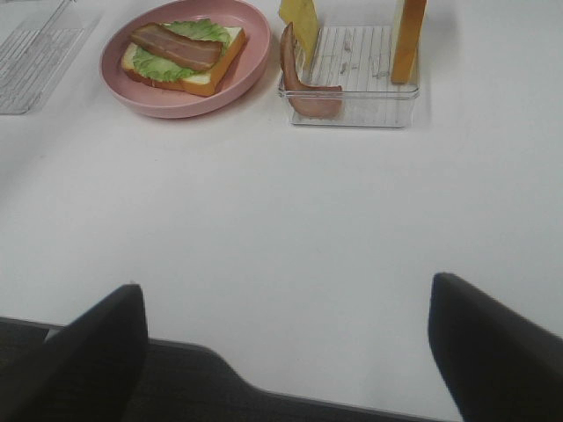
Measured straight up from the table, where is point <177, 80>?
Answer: 2.6 cm.
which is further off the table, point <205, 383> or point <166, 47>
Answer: Point <166, 47>.
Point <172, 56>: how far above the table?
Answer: 3.2 cm.
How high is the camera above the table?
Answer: 33.1 cm.
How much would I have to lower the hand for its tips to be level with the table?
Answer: 21.5 cm.
